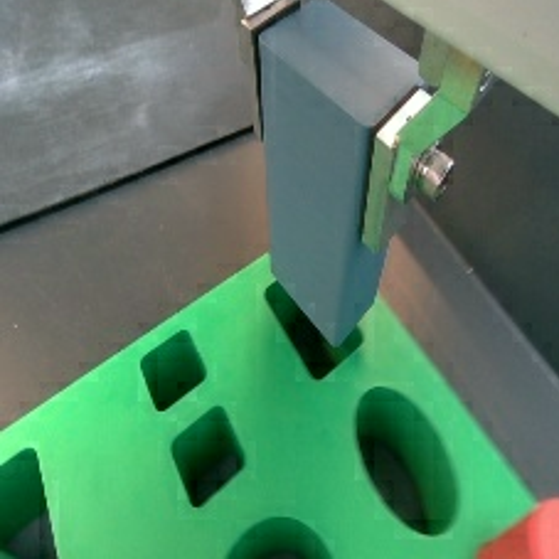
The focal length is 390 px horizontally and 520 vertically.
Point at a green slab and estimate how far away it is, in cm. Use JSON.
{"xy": [121, 451], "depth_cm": 17.3}
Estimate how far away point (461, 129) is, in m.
0.29
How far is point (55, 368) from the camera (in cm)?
24.4
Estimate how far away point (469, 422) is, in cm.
18.7
